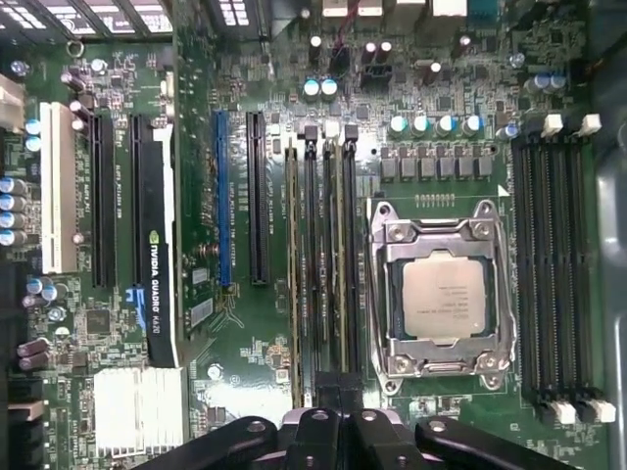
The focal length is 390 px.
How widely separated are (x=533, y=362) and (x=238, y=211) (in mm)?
178

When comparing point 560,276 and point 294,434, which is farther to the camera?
point 560,276

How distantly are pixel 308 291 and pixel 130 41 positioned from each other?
166 millimetres

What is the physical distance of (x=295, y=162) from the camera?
203 mm

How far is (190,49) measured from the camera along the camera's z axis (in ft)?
0.50

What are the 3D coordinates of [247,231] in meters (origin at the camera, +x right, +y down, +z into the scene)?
(-0.034, -0.005, 0.208)

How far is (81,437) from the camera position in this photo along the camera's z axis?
0.20 metres

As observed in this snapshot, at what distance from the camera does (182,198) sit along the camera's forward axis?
0.462 ft

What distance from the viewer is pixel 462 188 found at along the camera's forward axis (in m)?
0.21

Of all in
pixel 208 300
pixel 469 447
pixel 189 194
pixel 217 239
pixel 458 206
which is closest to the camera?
pixel 469 447

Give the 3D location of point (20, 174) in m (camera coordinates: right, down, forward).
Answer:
(-0.154, -0.035, 0.203)

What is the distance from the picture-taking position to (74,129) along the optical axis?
19.6cm

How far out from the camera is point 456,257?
20.4 centimetres

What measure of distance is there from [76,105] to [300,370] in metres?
0.18

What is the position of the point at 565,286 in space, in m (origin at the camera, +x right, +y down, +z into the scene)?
(0.138, 0.025, 0.209)

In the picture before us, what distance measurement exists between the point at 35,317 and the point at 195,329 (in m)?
0.11

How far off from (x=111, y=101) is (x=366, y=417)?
20.1 centimetres

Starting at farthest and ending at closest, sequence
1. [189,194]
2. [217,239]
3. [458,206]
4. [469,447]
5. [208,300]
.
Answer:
1. [458,206]
2. [217,239]
3. [208,300]
4. [189,194]
5. [469,447]

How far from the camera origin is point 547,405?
199 millimetres

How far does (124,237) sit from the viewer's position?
205 mm

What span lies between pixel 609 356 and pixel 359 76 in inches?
8.01

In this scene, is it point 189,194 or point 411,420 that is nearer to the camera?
point 189,194
